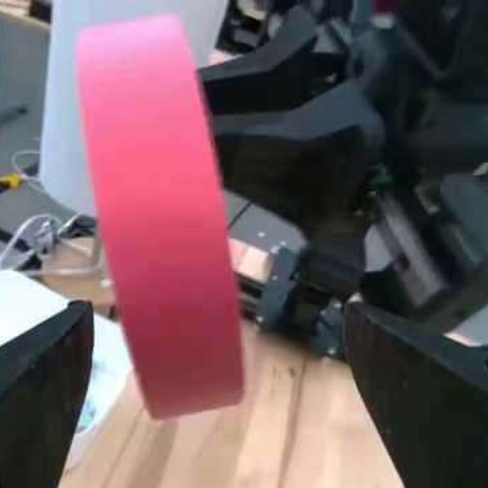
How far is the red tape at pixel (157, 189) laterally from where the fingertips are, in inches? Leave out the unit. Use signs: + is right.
-0.6
